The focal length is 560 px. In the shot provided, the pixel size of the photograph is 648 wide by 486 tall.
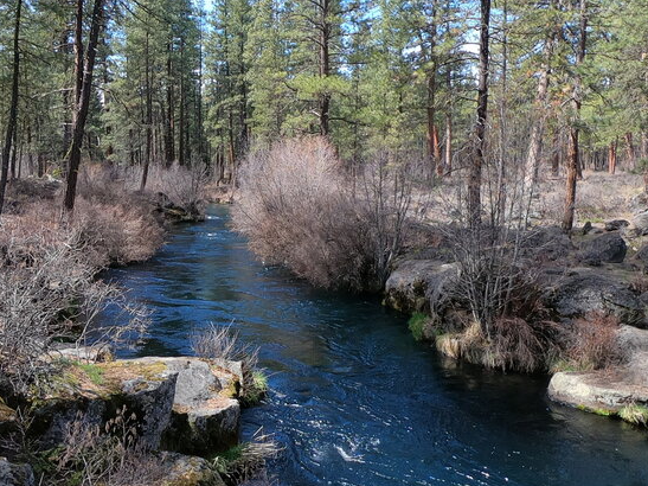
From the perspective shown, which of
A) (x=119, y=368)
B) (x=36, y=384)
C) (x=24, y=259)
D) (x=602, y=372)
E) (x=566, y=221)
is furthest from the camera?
(x=566, y=221)

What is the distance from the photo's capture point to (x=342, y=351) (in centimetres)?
1144

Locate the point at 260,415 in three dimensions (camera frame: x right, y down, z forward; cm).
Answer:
(-94, 251, 824)

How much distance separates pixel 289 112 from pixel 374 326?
21.8m

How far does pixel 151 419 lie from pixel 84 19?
1594cm

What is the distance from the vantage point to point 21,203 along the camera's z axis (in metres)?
19.4

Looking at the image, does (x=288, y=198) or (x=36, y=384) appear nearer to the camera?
(x=36, y=384)

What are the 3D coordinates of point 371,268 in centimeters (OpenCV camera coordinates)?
(133, 71, 1602)

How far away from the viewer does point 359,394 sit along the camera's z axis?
942 centimetres

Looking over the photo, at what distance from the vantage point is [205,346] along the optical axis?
30.5 feet

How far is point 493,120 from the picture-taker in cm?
1097

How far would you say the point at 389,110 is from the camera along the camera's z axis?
28.1 meters

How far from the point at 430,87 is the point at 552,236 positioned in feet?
52.0

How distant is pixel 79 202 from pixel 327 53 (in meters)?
11.9

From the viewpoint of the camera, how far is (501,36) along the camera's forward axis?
679 inches

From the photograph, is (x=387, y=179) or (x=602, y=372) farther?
(x=387, y=179)

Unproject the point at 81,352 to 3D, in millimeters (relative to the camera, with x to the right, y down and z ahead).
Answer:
(-3084, 1386, 7010)

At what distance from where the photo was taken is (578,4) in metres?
19.1

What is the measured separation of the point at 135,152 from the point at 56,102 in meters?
10.1

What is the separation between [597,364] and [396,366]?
137 inches

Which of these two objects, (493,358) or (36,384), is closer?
(36,384)

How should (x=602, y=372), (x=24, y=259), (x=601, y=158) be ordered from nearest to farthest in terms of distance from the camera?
1. (x=24, y=259)
2. (x=602, y=372)
3. (x=601, y=158)

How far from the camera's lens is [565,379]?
9.69m
